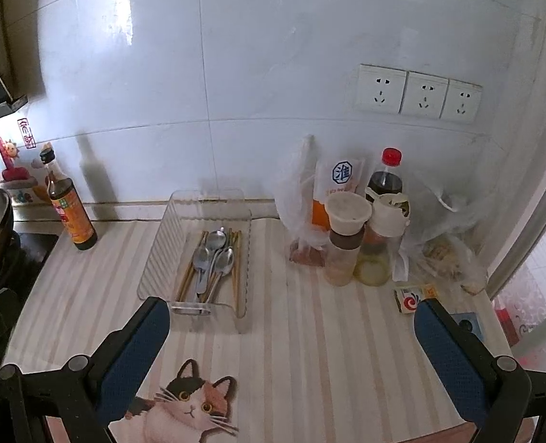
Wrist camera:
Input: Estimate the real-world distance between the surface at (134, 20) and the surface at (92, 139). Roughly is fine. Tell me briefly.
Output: Around 26 cm, point to point.
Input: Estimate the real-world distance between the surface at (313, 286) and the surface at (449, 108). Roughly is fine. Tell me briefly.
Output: Around 43 cm, point to point.
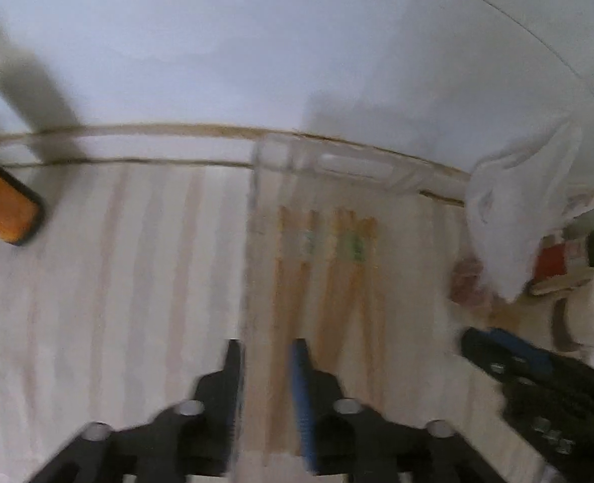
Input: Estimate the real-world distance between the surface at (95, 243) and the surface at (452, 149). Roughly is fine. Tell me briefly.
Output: Around 36 cm, point to point.
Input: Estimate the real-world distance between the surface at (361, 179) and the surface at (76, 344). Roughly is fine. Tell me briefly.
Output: Around 33 cm, point to point.
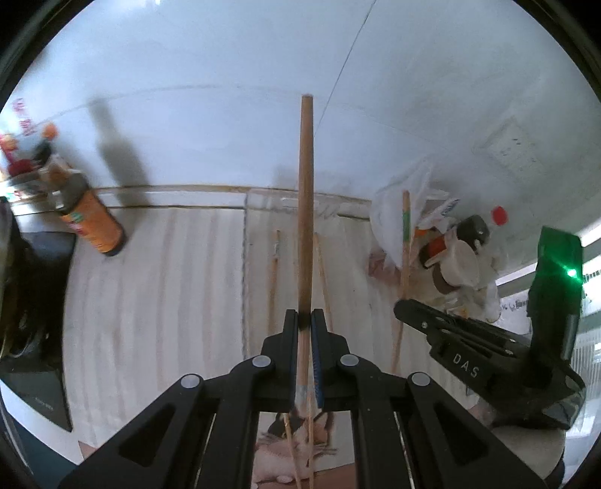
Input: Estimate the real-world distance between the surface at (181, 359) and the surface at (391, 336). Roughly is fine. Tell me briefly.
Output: Around 36 cm, point to point.
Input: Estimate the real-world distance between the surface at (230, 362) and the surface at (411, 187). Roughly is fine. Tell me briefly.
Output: Around 38 cm, point to point.
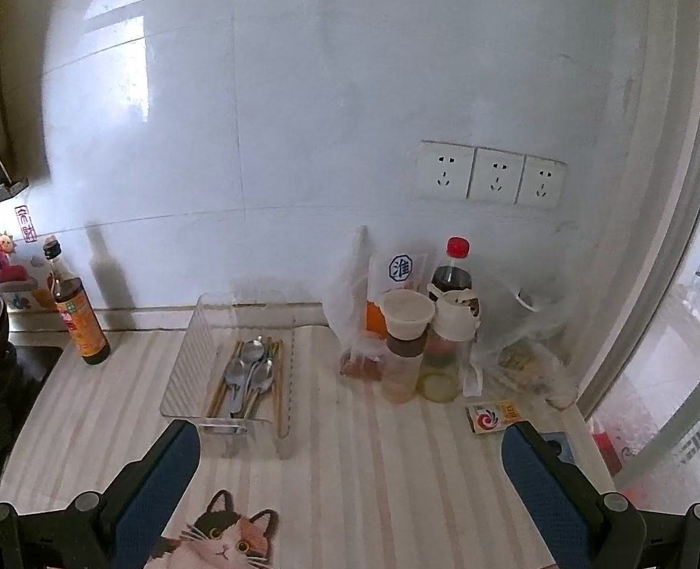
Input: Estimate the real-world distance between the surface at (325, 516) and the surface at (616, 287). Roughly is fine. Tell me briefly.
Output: Around 57 cm, point to point.
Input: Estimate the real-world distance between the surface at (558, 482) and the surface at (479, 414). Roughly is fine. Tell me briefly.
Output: Around 48 cm, point to point.
